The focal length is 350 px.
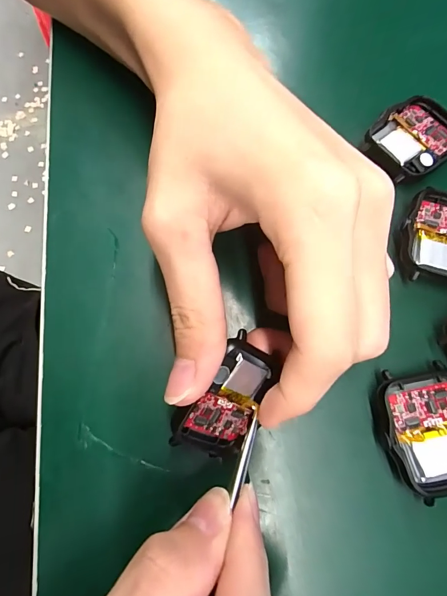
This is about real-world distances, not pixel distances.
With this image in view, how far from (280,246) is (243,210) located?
2.0 centimetres

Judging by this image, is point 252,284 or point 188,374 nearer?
point 188,374

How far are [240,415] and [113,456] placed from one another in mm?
57

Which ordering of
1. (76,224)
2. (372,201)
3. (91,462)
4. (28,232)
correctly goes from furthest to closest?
1. (28,232)
2. (76,224)
3. (91,462)
4. (372,201)

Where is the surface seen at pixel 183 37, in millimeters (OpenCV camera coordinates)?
(-16, -103, 130)

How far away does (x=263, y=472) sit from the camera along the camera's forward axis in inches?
5.90

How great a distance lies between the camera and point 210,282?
0.125 meters

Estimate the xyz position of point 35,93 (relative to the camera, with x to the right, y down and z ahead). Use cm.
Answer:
(-60.9, -66.3, 105.1)

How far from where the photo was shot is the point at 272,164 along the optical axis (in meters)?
0.104

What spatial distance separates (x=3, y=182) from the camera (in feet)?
3.244

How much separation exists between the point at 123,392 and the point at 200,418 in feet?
0.141

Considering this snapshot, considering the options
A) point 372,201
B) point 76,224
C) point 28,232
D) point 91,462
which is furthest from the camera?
point 28,232

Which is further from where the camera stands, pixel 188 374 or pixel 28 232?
pixel 28 232

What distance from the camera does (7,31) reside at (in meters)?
1.119

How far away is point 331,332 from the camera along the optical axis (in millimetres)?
107

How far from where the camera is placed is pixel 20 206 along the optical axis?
963 millimetres

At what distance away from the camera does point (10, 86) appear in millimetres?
1062

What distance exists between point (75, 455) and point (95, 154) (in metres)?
0.149

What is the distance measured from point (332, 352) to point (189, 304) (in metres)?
0.049

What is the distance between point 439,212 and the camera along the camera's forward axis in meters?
0.169

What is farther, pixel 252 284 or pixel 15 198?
pixel 15 198

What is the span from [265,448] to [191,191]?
0.109 metres

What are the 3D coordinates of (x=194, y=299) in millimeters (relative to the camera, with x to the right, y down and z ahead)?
(-10, 0, 123)
